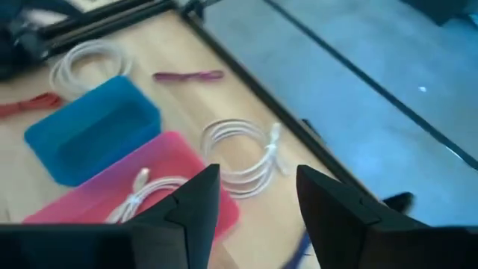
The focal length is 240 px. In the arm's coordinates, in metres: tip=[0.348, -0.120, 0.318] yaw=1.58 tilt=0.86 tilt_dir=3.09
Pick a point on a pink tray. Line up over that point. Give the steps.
Pink tray: at (166, 155)
Going straight down, the gripper lands at: (229, 240)
Gap right in the picture ~ -0.119 m
Gap up in the picture ~ 0.140 m
Picture right, in the arm's axes = (cos(yaw), sin(yaw)) = (cos(1.58), sin(1.58)) = (-0.009, 1.000)
Picture up, in the arm's axes = (-sin(yaw), cos(yaw)) = (-1.000, -0.009)
Move = gap right * picture right + gap up * picture up = -0.119 * (-0.009, 1.000) + 0.140 * (-1.000, -0.009) = (-0.139, -0.120) m
New position = tip + move = (0.348, -0.120) + (-0.139, -0.120) = (0.209, -0.240) m
Length of the move = sqrt((-0.139)**2 + (-0.120)**2) = 0.184 m
Lined up before moving (within 0.02 m)? 0.184 >= 0.02, so no
